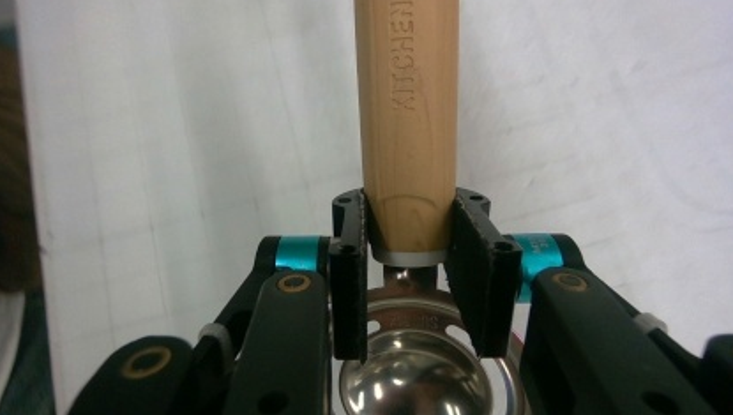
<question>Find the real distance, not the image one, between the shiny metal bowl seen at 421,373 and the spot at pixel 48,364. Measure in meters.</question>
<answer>roughly 0.167 m</answer>
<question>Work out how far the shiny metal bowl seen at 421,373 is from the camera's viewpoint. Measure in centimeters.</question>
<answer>roughly 8.5 cm</answer>
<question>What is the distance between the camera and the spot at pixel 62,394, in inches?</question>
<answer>roughly 6.2 in</answer>
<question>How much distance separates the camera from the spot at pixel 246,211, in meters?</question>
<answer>roughly 0.171 m</answer>
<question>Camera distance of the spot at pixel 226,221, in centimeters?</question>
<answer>roughly 17.1 cm</answer>
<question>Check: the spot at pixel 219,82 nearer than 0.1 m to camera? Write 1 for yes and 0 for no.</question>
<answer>0</answer>
